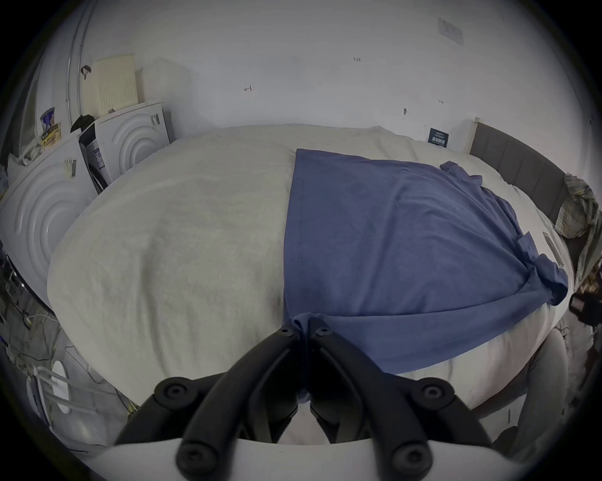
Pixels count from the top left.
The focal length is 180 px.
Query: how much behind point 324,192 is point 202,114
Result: 61.5 centimetres
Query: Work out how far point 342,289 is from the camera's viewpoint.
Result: 16.0 centimetres
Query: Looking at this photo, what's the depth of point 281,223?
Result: 23.2 centimetres
